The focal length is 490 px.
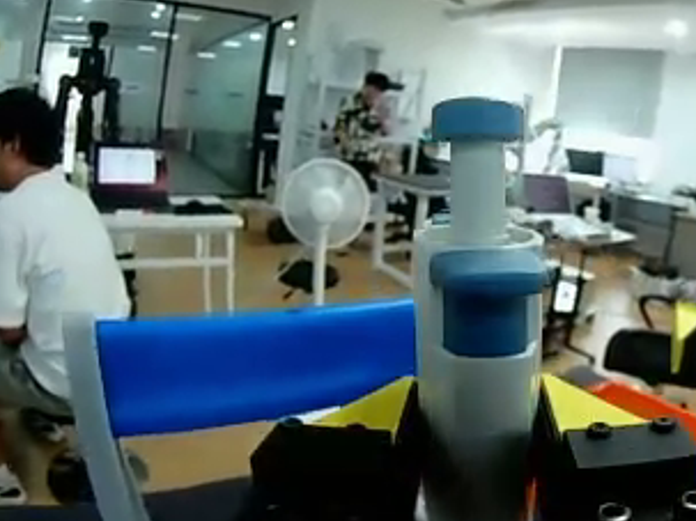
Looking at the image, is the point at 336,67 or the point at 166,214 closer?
the point at 166,214

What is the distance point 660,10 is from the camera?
3.10m

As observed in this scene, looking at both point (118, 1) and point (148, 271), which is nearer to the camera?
point (148, 271)

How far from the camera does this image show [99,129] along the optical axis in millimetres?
2811

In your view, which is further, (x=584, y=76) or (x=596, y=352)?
(x=584, y=76)

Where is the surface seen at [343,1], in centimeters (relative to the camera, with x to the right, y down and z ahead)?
(-15.9, -261.0, 449.5)

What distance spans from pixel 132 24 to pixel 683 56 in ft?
20.87

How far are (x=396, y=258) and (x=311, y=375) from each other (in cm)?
387.0

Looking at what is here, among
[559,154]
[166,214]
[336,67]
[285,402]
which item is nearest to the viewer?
[285,402]

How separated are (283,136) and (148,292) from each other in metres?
2.59

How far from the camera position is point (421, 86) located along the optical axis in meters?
5.05

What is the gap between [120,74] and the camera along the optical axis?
492.4 cm

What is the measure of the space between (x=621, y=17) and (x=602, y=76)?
1647 millimetres

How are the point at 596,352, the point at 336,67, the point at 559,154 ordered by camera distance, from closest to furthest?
the point at 596,352
the point at 559,154
the point at 336,67

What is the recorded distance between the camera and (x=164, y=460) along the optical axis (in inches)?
61.56

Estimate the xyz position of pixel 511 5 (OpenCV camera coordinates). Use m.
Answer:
(1.557, -2.579, 4.239)

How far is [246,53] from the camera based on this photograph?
556.0cm

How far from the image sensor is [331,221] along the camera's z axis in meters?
1.79

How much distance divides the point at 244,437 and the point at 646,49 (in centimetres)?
564.0

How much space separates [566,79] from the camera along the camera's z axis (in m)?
5.57

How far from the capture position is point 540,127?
10.945 feet

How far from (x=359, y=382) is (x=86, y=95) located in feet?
9.71

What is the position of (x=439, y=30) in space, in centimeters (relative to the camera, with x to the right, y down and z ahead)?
(96.9, -262.4, 507.5)
